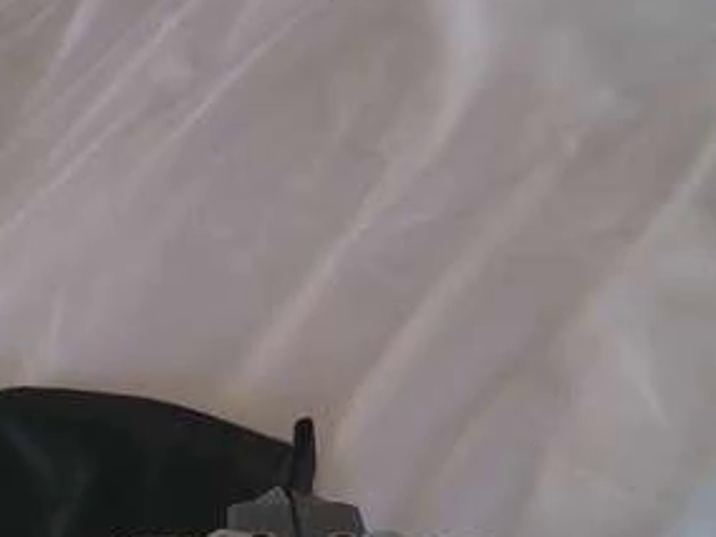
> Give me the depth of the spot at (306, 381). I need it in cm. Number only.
34
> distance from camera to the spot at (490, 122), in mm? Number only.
407
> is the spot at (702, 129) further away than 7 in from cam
Yep.
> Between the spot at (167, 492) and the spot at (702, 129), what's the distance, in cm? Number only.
22
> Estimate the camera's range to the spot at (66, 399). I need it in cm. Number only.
37
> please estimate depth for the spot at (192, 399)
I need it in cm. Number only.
35
